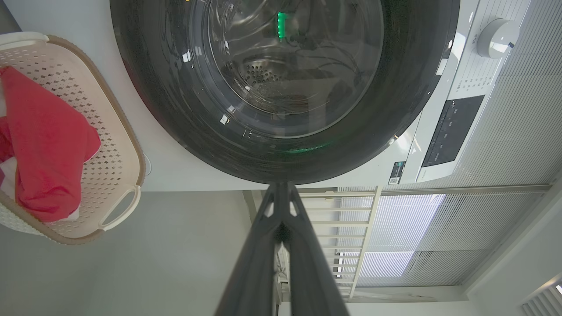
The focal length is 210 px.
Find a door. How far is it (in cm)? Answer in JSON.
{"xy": [281, 145], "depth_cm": 40.9}
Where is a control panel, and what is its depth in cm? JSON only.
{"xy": [452, 132], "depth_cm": 41.6}
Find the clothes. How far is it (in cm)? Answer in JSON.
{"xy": [48, 145], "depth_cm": 29.0}
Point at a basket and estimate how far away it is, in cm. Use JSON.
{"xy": [132, 145], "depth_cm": 43.5}
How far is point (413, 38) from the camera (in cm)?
28.6
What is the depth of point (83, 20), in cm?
31.8
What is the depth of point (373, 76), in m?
0.34
